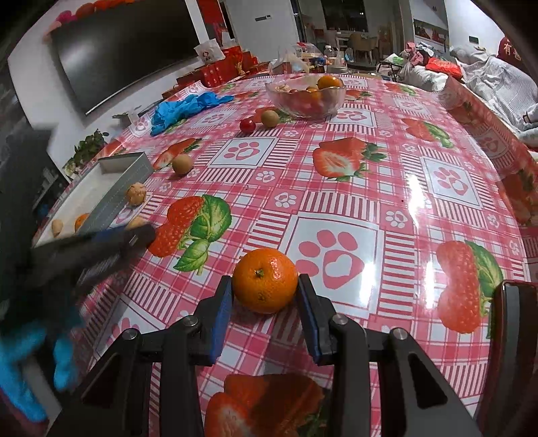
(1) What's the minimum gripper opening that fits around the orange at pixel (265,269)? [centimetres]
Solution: about 4 cm
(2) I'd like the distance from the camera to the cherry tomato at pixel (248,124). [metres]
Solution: about 0.26 m
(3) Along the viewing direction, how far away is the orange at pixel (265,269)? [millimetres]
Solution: about 106 mm
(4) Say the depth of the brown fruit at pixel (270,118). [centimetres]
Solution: about 26 cm
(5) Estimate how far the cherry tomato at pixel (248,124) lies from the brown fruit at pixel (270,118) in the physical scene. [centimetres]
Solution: about 3 cm
